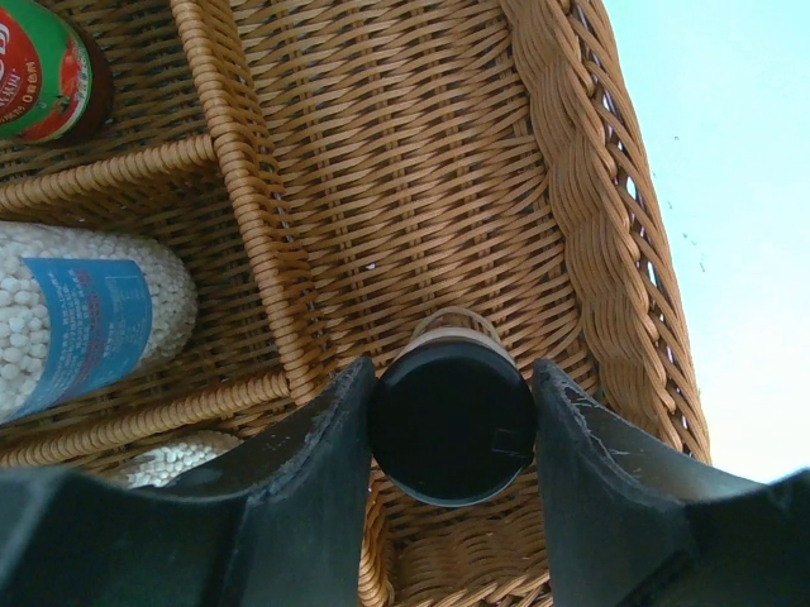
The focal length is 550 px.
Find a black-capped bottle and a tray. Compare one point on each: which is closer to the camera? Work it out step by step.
Black-capped bottle: at (451, 431), depth ≈ 12.6 cm
Tray: at (580, 190), depth ≈ 19.9 cm
Compare the depths: 12.6 < 19.9
Answer: black-capped bottle
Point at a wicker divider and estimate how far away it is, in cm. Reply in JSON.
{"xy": [257, 215], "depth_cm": 17.7}
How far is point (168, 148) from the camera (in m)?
0.178
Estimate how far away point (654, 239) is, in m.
0.178
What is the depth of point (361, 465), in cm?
7.8
